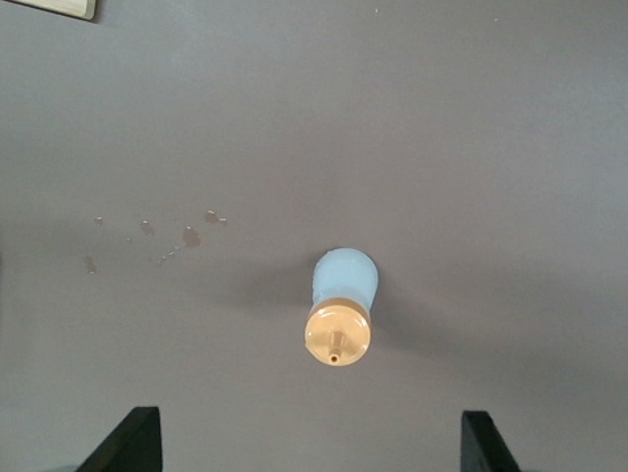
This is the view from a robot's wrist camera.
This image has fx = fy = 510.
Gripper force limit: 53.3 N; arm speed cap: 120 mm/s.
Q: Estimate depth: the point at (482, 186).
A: It's roughly 53.1 centimeters from the lens.
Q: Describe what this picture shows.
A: A pale blue squeeze bottle with a yellow-orange nozzle cap is on a plain grey surface with a few drops of liquid nearby, and two dark gripper fingers show at the bottom edge.
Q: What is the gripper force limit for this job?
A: The gripper force limit is 53.3 N.
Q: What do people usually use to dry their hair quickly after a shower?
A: A hair dryer
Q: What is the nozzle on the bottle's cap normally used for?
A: Dispensing the contents
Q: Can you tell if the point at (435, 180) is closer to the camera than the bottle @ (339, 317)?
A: No.
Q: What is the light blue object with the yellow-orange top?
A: It is a squeeze bottle with a nozzle cap.
